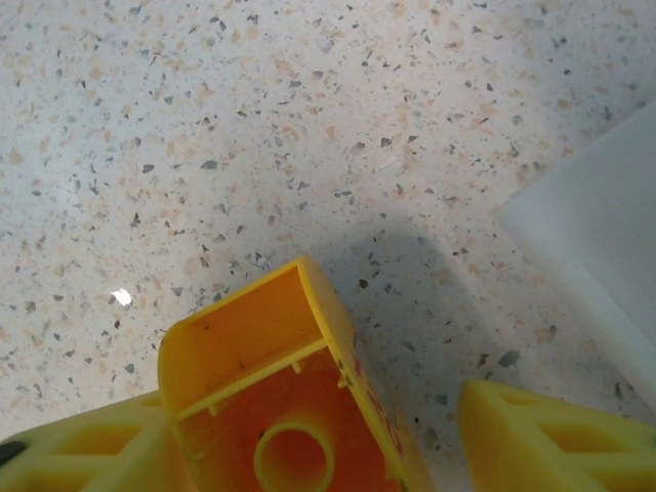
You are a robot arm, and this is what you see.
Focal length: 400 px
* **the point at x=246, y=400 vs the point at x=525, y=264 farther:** The point at x=525, y=264
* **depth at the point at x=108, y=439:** 2.8 in
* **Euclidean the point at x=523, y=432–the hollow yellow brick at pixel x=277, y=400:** 1.7 in
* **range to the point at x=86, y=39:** 4.7 in
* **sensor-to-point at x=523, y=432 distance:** 2.6 in
